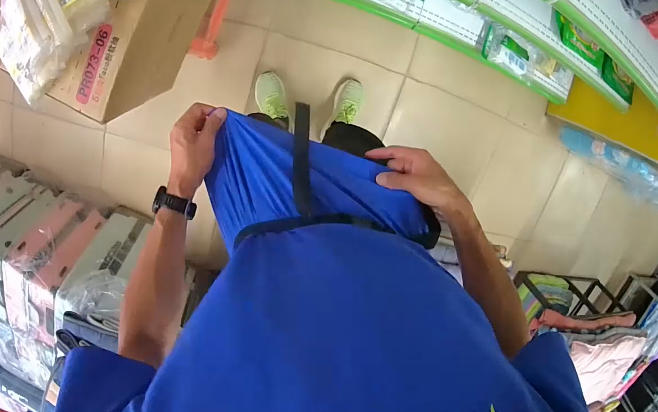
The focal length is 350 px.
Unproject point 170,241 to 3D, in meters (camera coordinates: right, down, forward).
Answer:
(-0.205, 0.052, 0.420)

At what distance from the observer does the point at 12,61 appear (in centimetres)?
37.6

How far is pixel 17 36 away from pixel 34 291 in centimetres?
105.0

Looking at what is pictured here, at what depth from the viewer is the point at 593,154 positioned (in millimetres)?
1487

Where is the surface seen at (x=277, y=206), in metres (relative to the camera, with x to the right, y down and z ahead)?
(-0.068, 0.000, 0.457)

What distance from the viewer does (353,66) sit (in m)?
1.357

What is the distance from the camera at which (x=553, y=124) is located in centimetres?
174.6

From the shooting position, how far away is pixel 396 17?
3.814 feet

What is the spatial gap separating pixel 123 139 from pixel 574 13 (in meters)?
1.685

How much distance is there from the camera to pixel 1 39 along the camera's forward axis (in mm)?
354

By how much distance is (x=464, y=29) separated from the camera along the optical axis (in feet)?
3.897

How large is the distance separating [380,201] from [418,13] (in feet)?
3.275

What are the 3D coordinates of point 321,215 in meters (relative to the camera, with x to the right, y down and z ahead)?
(-0.009, 0.011, 0.433)

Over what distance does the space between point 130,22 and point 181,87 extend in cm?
96.4

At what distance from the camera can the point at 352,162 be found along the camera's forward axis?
0.520 meters

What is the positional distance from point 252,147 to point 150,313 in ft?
0.887

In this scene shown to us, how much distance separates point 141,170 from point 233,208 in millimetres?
1142

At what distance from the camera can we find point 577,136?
1490 mm
